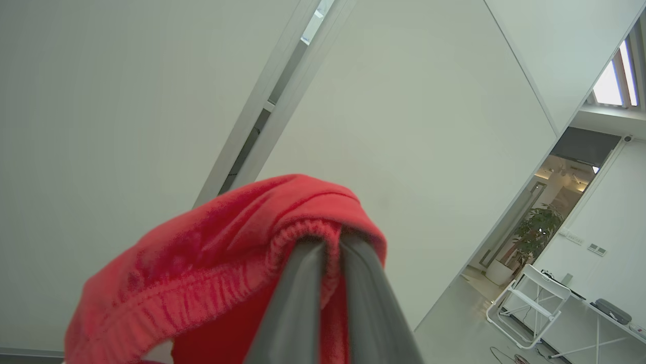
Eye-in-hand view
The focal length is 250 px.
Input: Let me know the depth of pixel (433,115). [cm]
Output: 66.2
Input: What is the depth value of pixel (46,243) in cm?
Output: 43.1
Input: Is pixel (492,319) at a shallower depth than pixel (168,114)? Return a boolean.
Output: False
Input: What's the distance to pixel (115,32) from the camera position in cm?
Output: 35.5
